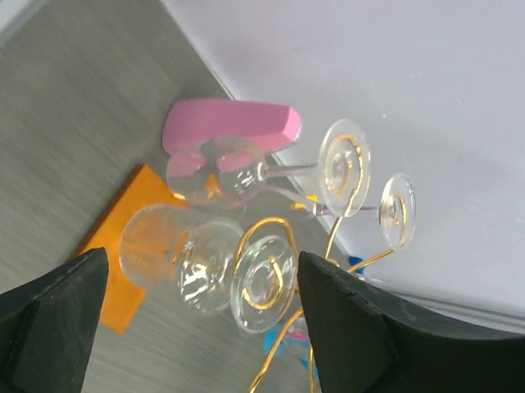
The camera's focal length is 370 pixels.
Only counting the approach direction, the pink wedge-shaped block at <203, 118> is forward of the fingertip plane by 14.0 in.
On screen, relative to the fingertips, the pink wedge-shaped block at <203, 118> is higher.
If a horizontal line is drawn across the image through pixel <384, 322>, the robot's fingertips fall above it.
